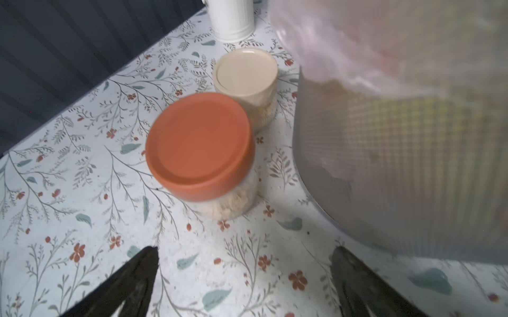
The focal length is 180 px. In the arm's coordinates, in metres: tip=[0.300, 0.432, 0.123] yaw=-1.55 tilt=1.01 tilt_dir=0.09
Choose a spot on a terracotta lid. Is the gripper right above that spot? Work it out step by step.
Terracotta lid: at (199, 145)
Going straight down, the gripper lands at: (258, 264)
Error right in the image ≈ -0.033 m
Error up in the image ≈ 0.064 m
Image right, in the arm's axes = (cos(yaw), sin(yaw)) = (cos(-1.55), sin(-1.55)) = (0.021, -1.000)
Image up, in the arm's axes = (-sin(yaw), cos(yaw)) = (1.000, 0.021)
Move = error right × image right + error up × image up = -0.033 × (0.021, -1.000) + 0.064 × (1.000, 0.021) = (0.063, 0.034) m
Goal = tip + move = (0.300, 0.432) + (0.063, 0.034) = (0.363, 0.466) m
Length of the move = √(0.063² + 0.034²) = 0.072 m
Lined up (within 0.02 m)? 0.072 ≥ 0.02, so no
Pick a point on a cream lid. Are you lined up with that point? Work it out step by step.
Cream lid: at (245, 71)
Going straight down, the gripper lands at: (258, 264)
Error right in the image ≈ -0.004 m
Error up in the image ≈ 0.182 m
Image right, in the arm's axes = (cos(yaw), sin(yaw)) = (cos(-1.55), sin(-1.55)) = (0.021, -1.000)
Image up, in the arm's axes = (-sin(yaw), cos(yaw)) = (1.000, 0.021)
Move = error right × image right + error up × image up = -0.004 × (0.021, -1.000) + 0.182 × (1.000, 0.021) = (0.182, 0.008) m
Goal = tip + move = (0.300, 0.432) + (0.182, 0.008) = (0.482, 0.440) m
Length of the move = √(0.182² + 0.008²) = 0.182 m
Lined up (within 0.02 m)? 0.182 ≥ 0.02, so no
